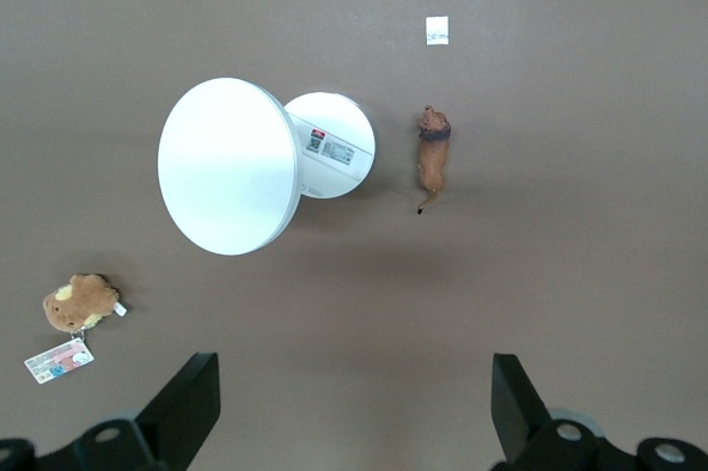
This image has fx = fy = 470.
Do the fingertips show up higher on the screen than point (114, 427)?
yes

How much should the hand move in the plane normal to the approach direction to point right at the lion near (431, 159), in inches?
right: 2.3 / up: 2.5

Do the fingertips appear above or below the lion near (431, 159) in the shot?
below

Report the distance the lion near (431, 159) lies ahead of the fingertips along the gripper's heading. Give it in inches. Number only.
13.5

